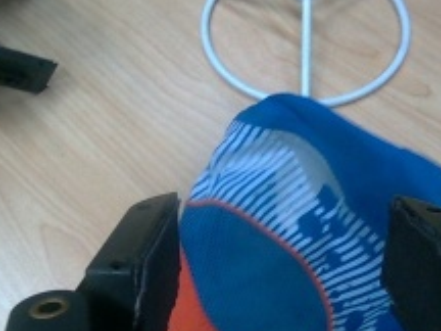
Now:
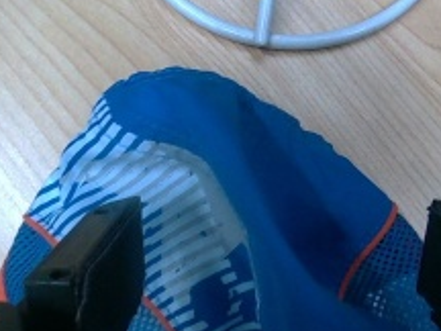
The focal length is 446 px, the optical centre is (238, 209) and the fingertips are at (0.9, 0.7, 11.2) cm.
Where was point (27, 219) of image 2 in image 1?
[188, 202]
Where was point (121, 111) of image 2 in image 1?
[250, 117]
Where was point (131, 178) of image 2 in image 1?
[255, 160]
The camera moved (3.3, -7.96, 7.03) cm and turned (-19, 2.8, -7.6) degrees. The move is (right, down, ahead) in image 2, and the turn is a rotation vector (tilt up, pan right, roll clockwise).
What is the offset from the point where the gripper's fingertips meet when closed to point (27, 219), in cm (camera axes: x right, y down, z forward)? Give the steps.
Same point in image 1: (188, 202)
Lens distortion: small
With the camera's turn undone = (188, 202) rotated by (19, -2.8, 7.6) degrees = (173, 39)
Parallax in y = 39 - 219 = -180 px
Pixels from centre = 39 - 209 = -170 px
Depth = (focal length * move down - pixels from centre * move ahead) / parallax = (446 * (-7.96) - (-170) * 7.03) / (-180) = (-3550.16 - (-1195.1)) / (-180) = -2355.06 / (-180) = 13.1 cm
Right of the camera = (x - centre x) * depth / focal length = (27 - 238) * 13.1 / 446 = -6.2 cm
Down from the camera = (y - centre y) * depth / focal length = (219 - 209) * 13.1 / 446 = 0.3 cm
Offset = (right, down, depth) - fingertips = (-6.2, 0.3, 13.1) - (0.9, 0.7, 11.2) = (-7.1, -0.4, 1.9) cm
Between the fingers? no
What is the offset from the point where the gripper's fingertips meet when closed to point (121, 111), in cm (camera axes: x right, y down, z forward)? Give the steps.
Same point in image 1: (250, 117)
Lens distortion: small
With the camera's turn undone = (250, 117) rotated by (19, -2.8, 7.6) degrees = (253, -53)
Parallax in y = -53 - 111 = -164 px
Pixels from centre = -53 - 209 = -262 px
Depth = (focal length * move down - pixels from centre * move ahead) / parallax = (446 * (-7.96) - (-262) * 7.03) / (-164) = (-3550.16 - (-1841.86)) / (-164) = -1708.3 / (-164) = 10.4 cm
Right of the camera = (x - centre x) * depth / focal length = (121 - 238) * 10.4 / 446 = -2.7 cm
Down from the camera = (y - centre y) * depth / focal length = (111 - 209) * 10.4 / 446 = -2.3 cm
Offset = (right, down, depth) - fingertips = (-2.7, -2.3, 10.4) - (0.9, 0.7, 11.2) = (-3.6, -3.0, -0.8) cm
Between the fingers? no
